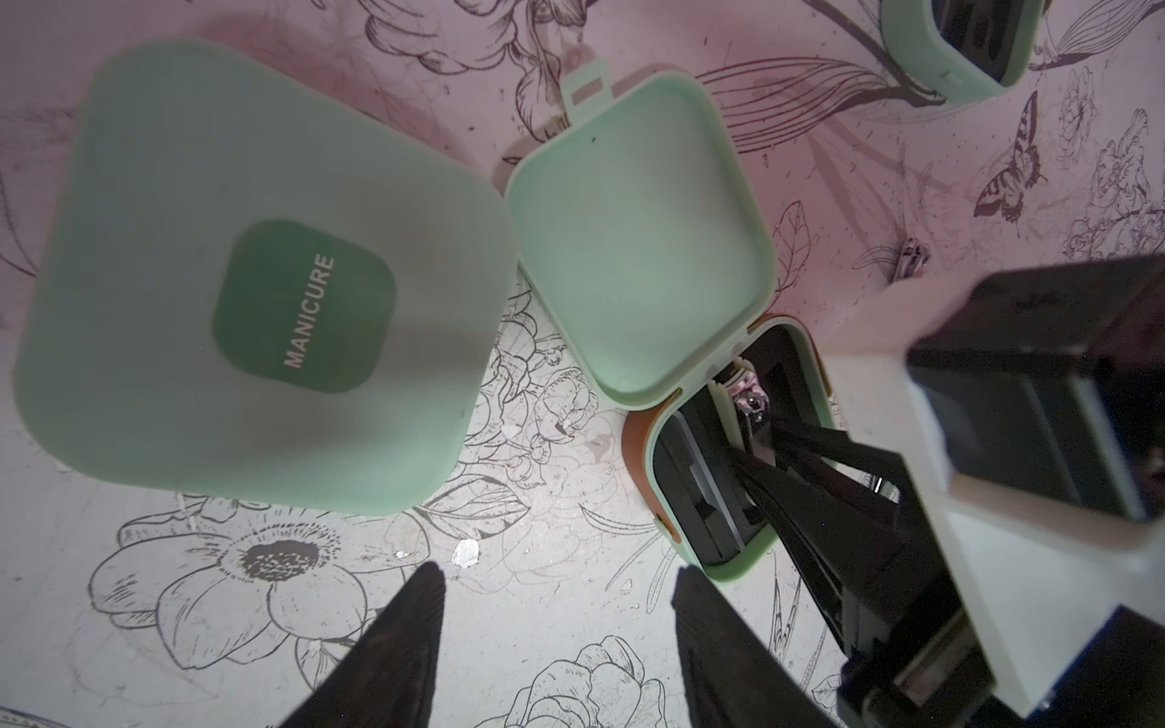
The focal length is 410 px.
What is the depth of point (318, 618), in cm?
15.4
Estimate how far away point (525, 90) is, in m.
0.150
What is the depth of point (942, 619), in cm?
11.3
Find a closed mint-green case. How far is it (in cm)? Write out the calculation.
Position in the image: (271, 284)
Edge pixels: (221, 494), (321, 94)
Span in pixels = sqrt((321 - 221)^2 + (494 - 94)^2) = 412 px
Actual span ≈ 10.4 cm
Depth = focal length * actual span / span in pixels = 410 * 10.4 / 412 = 10.3 cm
